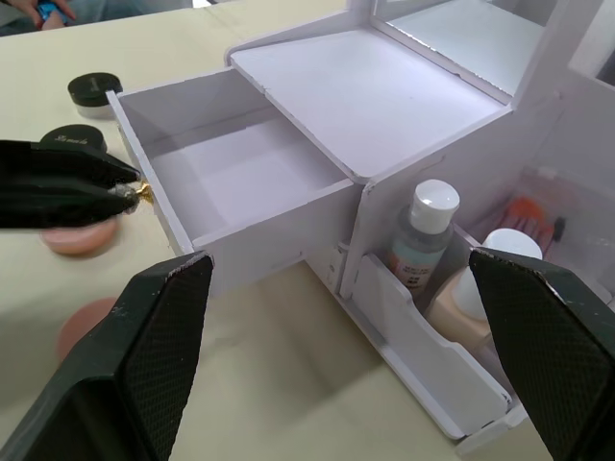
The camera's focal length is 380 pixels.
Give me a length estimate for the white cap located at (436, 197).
3.0 cm

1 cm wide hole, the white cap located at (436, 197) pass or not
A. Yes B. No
B

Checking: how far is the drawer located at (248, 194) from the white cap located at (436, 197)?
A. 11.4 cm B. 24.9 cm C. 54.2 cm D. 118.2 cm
A

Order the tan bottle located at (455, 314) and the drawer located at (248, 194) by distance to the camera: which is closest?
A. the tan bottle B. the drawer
A

